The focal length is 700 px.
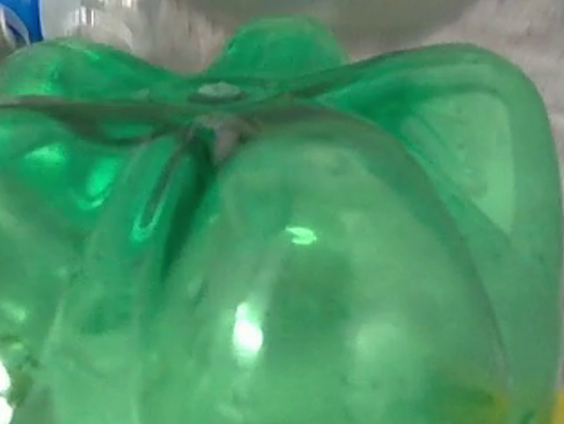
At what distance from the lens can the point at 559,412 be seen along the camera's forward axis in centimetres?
8.0

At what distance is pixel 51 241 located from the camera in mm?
61

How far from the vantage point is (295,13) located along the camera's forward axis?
1.051 feet

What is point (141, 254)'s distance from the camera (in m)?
0.061

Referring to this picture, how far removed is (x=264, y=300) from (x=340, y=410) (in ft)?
0.036

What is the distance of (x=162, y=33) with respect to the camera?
337 millimetres

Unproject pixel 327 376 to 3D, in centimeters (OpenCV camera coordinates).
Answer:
(0.4, 1.3, 6.0)

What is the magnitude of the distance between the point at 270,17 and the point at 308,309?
287mm

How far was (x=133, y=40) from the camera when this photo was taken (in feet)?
0.958

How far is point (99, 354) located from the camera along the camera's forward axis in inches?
2.28

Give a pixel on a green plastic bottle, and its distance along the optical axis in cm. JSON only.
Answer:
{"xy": [220, 297], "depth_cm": 5.9}

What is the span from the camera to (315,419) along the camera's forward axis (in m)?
0.059

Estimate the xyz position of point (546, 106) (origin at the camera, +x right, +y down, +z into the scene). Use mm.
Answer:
(132, -53, 355)

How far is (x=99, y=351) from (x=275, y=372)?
0.014m
